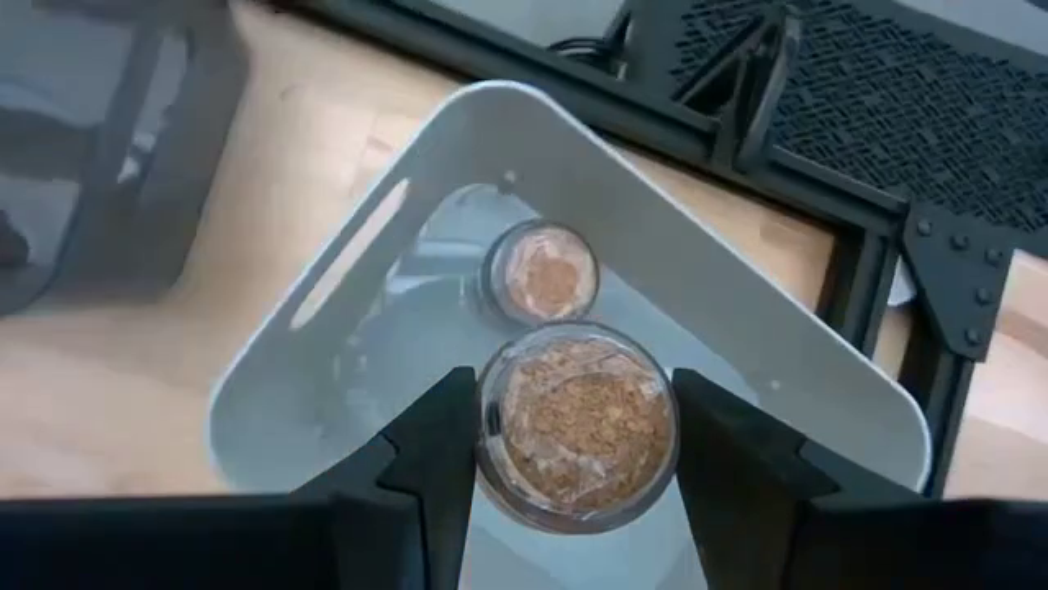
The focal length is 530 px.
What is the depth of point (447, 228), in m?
0.222
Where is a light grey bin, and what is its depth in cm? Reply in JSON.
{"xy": [372, 326], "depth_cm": 21.7}
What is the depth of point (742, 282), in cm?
17.6
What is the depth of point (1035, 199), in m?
0.614
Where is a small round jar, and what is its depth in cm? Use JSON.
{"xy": [577, 449], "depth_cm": 8.2}
